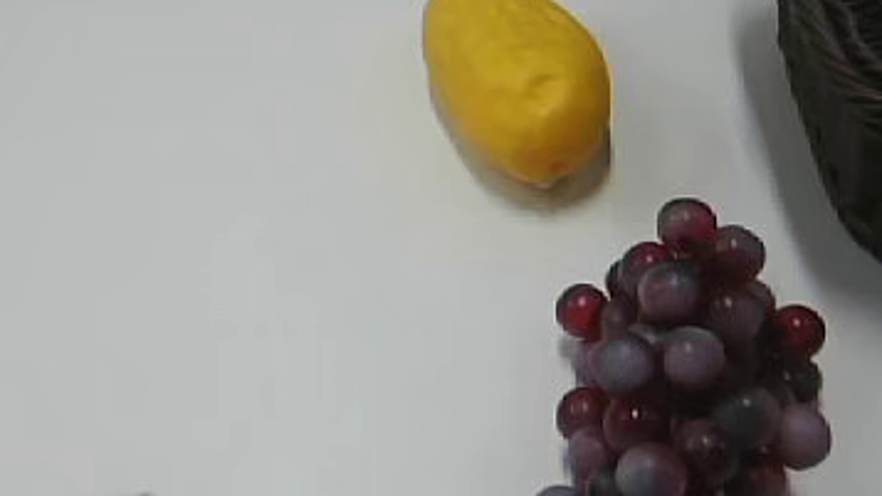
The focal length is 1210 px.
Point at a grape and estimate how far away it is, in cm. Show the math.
Pixel: (801, 430)
Edge pixels: (804, 405), (804, 467)
Size in pixels = 467 − 405 = 62 px
Actual size ≈ 1.7 cm
Depth = focal length × actual size / size in pixels = 1210 × 1.7 / 62 = 33.2 cm
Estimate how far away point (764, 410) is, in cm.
33.3
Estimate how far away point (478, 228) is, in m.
0.462
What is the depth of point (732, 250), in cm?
35.5
